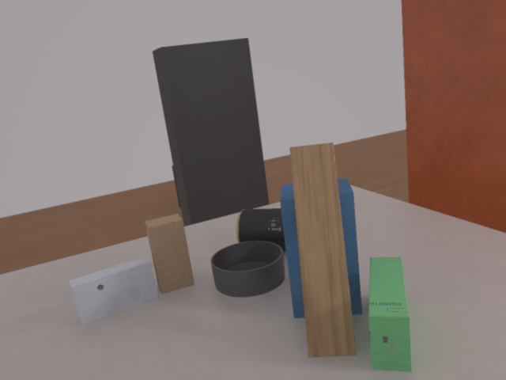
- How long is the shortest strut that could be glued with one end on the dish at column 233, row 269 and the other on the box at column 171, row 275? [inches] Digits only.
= 1.1
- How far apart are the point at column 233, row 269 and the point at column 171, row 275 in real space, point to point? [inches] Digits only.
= 3.5
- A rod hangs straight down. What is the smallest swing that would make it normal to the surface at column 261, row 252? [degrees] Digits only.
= 89
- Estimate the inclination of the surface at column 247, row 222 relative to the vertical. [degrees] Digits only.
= 41
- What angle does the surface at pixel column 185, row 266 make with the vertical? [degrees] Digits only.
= 0
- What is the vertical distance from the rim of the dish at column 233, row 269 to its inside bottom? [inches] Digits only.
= 1.2
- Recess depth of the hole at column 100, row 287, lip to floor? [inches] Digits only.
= 0.6
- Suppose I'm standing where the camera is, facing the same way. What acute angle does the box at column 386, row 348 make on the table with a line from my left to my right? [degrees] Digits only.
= 75
